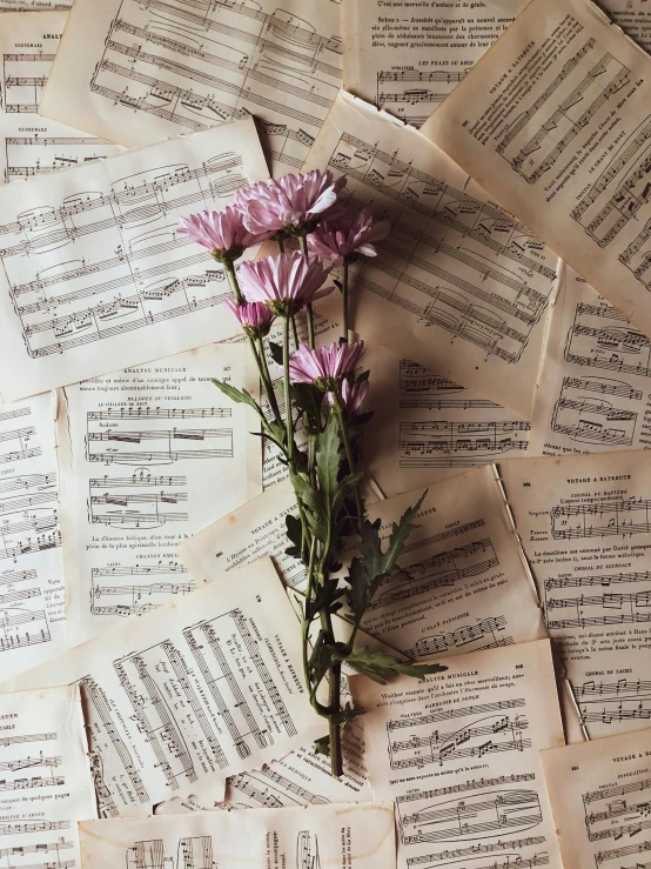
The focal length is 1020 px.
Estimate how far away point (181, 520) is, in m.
0.652
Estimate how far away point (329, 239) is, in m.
0.601
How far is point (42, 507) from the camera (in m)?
0.654
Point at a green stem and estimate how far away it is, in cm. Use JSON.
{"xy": [287, 393], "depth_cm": 57.4}
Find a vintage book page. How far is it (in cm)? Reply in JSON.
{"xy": [433, 561], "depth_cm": 64.6}
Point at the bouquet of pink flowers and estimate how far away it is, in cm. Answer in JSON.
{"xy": [320, 415], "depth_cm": 59.8}
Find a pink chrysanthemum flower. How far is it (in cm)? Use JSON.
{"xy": [288, 202], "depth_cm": 56.7}
